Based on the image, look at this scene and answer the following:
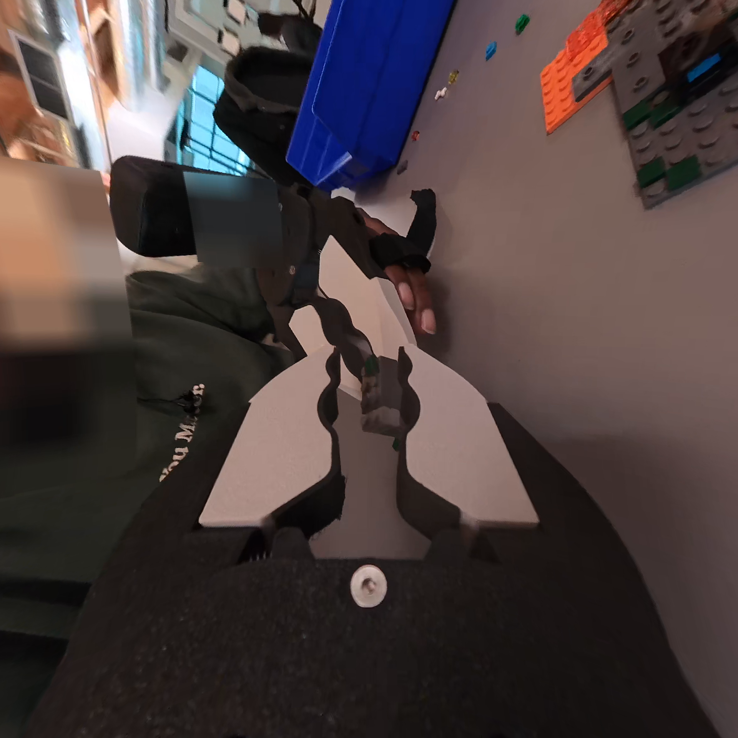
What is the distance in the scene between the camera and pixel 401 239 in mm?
182

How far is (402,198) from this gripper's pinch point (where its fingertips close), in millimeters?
246

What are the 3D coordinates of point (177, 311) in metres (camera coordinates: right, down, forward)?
(-0.258, -0.077, 0.416)

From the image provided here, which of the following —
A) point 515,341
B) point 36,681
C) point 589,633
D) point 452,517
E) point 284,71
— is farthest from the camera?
point 284,71

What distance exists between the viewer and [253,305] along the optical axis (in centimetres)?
46.1

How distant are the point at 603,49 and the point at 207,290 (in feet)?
1.461

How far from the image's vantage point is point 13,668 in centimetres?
24.0

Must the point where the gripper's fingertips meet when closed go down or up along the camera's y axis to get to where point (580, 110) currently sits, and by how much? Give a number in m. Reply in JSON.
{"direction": "up", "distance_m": 0.125}

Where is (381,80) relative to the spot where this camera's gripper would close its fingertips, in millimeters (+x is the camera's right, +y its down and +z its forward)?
(12, -281, 166)

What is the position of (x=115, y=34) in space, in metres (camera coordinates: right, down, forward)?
(-3.384, -4.473, 4.140)

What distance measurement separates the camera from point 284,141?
1.143 meters

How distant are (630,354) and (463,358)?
8.5 centimetres

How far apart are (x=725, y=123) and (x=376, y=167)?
31.6 centimetres

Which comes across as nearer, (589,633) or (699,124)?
(589,633)

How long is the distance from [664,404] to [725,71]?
0.379ft

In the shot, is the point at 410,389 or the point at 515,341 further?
the point at 515,341

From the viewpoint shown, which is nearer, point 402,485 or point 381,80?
point 402,485

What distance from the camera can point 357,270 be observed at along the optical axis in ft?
0.522

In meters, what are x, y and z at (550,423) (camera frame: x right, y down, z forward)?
(0.079, 0.024, 0.136)

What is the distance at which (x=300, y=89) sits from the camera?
1268 millimetres

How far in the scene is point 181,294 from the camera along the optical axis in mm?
423

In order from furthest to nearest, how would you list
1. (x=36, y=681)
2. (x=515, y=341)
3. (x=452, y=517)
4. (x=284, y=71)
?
1. (x=284, y=71)
2. (x=36, y=681)
3. (x=515, y=341)
4. (x=452, y=517)

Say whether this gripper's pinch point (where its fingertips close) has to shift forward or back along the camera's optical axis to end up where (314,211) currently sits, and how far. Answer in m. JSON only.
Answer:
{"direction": "forward", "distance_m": 0.035}

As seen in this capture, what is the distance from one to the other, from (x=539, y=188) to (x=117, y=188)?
212 millimetres

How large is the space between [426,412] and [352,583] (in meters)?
0.049

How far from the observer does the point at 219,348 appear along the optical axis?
40.4 centimetres

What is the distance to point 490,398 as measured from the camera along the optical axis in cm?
16.6
